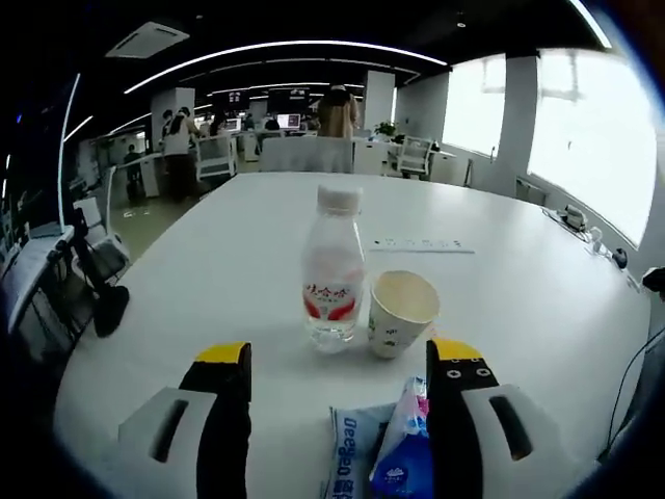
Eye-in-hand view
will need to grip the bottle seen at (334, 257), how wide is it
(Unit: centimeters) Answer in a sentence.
Width-wise, the bottle seen at (334, 257) comes in at 4.6 centimeters.
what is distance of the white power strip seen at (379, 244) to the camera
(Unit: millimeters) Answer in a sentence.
The estimated depth of the white power strip seen at (379, 244) from the camera is 425 millimeters.
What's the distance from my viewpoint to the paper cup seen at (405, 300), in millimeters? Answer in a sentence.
The camera sees the paper cup seen at (405, 300) at a depth of 223 millimeters.
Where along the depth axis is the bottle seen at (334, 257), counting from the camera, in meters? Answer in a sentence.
Seen from the camera, the bottle seen at (334, 257) lies at a depth of 0.157 meters.
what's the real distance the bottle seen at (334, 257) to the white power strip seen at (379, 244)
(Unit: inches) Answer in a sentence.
The Euclidean distance from the bottle seen at (334, 257) to the white power strip seen at (379, 244) measures 11.0 inches.
